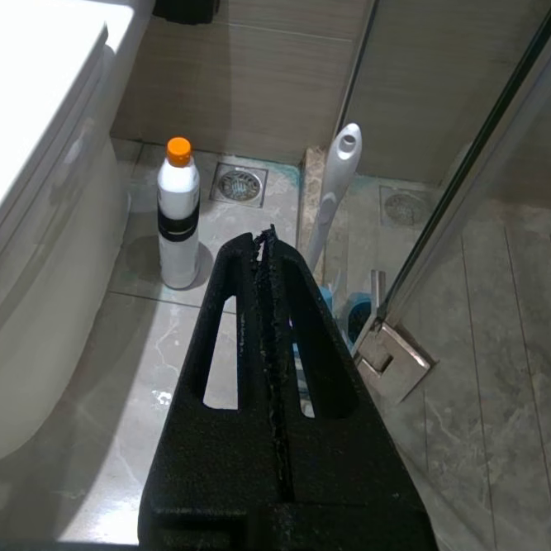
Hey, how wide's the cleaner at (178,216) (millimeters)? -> Best guess: 57 millimeters.
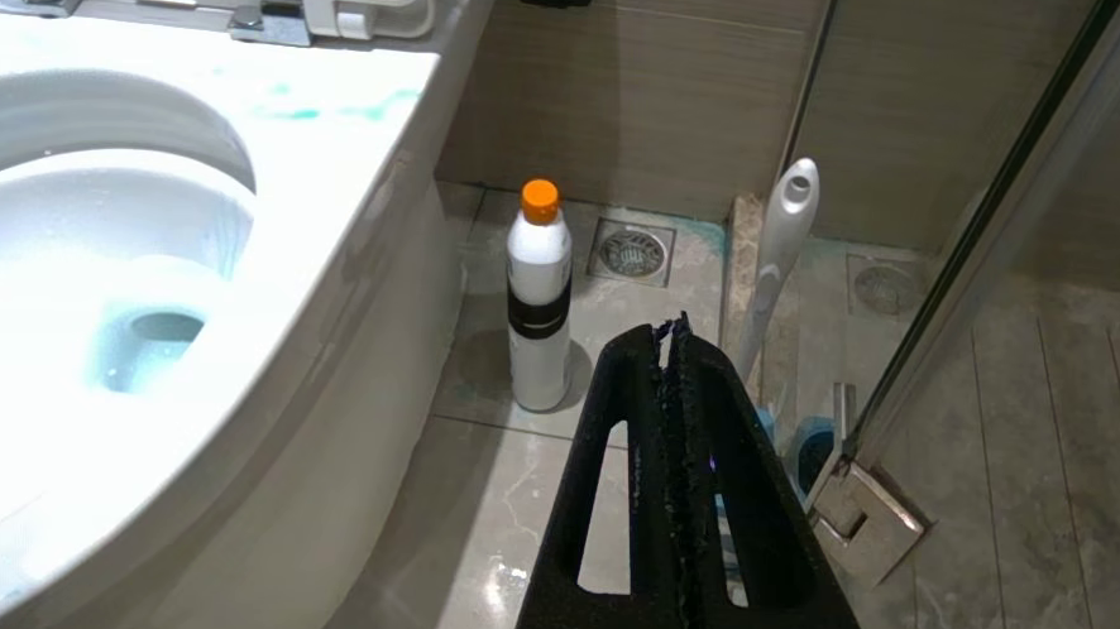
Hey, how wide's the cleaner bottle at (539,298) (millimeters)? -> Best guess: 58 millimeters.
